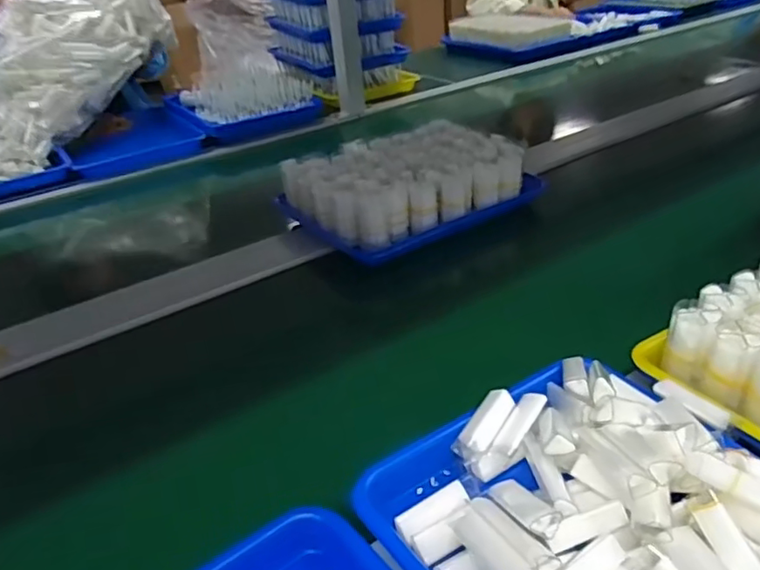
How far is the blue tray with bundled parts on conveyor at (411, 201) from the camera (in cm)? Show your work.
Edge pixels: (292, 219), (524, 150)
Actual span ~ 33.9 cm
Apparent span = sqrt((524 - 292)**2 + (219 - 150)**2) = 242 px
Focal length ~ 590 px
Depth = focal length * actual span / apparent span = 590 * 33.9 / 242 = 82.6 cm
